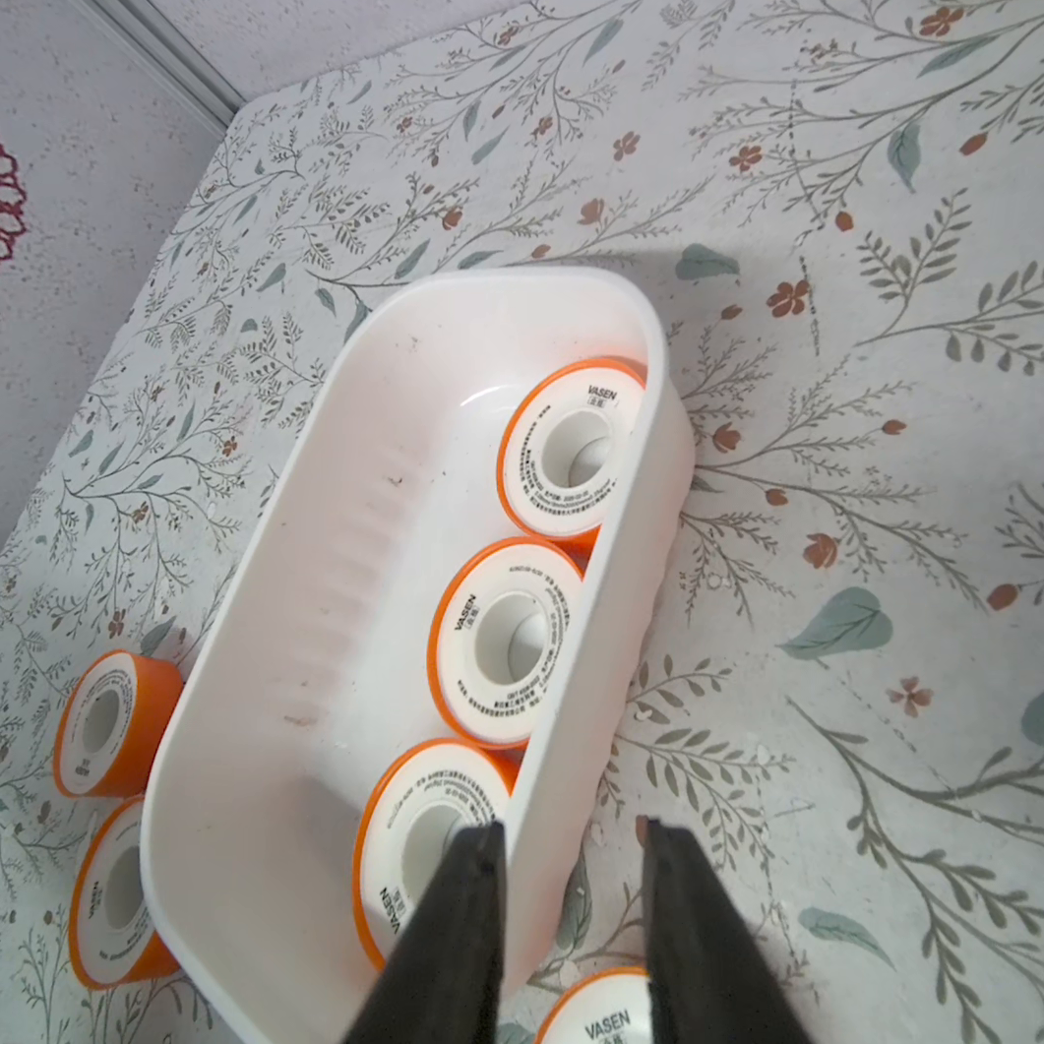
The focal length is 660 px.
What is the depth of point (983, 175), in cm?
24.8
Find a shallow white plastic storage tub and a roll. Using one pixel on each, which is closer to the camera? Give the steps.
Shallow white plastic storage tub: pixel (306, 704), depth ≈ 29.6 cm
Roll: pixel (444, 789), depth ≈ 23.2 cm
Compare the depths: 23.2 < 29.6
Closer to the camera: roll
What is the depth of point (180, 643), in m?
0.388
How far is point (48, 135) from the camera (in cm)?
61.8
